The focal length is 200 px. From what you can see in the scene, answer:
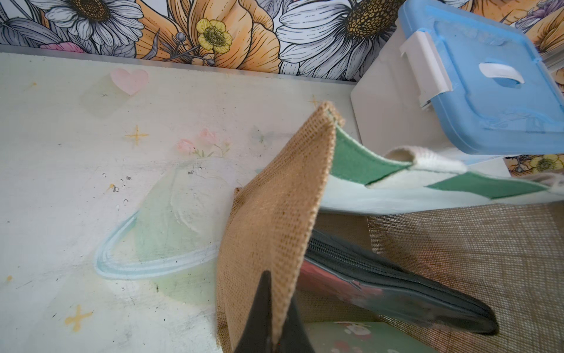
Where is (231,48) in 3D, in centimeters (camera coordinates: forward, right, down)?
(36.9, -8.4, -21.5)

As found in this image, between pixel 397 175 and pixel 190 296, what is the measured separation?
27.1cm

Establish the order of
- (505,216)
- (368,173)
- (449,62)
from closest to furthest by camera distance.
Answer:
(368,173) < (505,216) < (449,62)

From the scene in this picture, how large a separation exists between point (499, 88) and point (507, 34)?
165 mm

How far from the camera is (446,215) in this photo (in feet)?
0.795

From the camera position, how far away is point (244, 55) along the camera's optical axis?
0.387 metres

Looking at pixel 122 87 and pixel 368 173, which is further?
pixel 122 87

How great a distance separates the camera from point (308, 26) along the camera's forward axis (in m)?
0.357

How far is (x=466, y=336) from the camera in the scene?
21.5 centimetres

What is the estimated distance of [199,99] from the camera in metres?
0.345

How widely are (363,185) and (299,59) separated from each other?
0.357 metres

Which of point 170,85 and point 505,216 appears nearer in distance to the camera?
point 505,216

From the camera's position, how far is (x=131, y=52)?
0.345 meters

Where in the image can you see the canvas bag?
(268,231)

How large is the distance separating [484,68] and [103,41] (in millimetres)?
606

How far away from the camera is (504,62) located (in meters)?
0.334

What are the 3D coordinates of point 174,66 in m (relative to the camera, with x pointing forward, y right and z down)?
(0.352, -0.182, -0.174)

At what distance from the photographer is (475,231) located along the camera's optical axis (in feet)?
0.731
